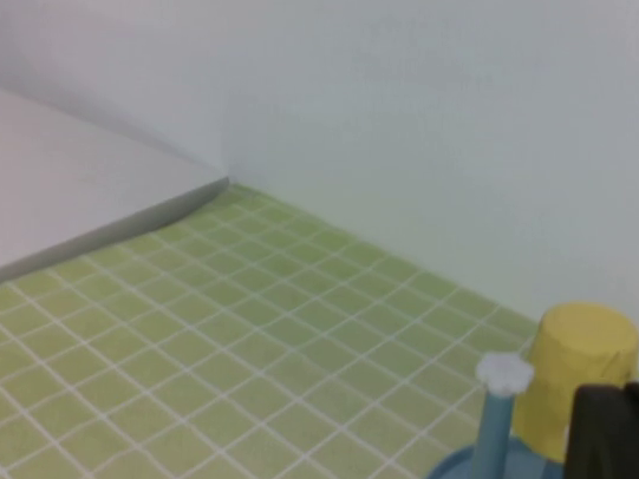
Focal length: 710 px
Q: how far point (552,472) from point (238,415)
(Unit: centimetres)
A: 24.0 centimetres.
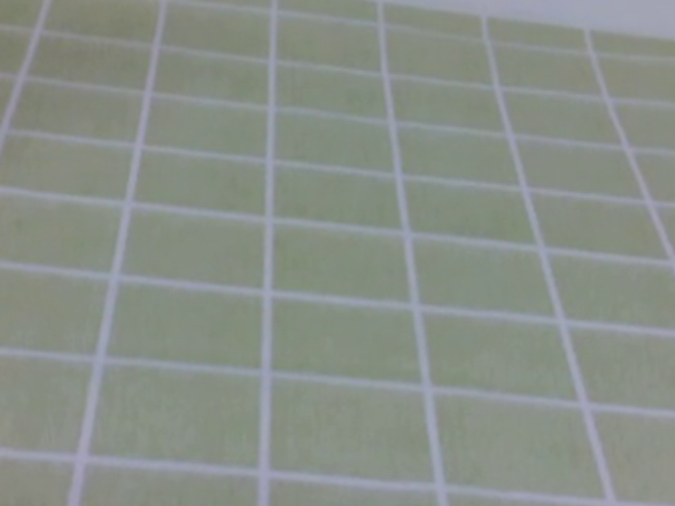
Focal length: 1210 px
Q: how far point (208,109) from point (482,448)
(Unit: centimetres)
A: 20.3 centimetres.
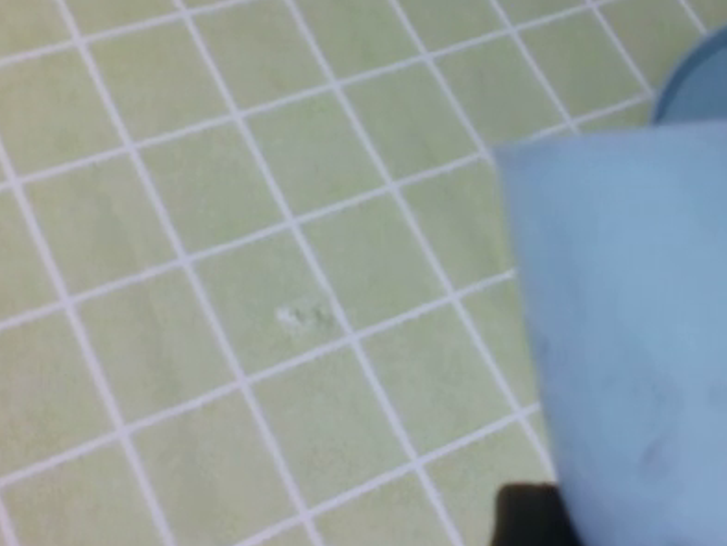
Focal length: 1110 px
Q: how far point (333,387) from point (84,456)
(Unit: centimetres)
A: 8.0 centimetres.
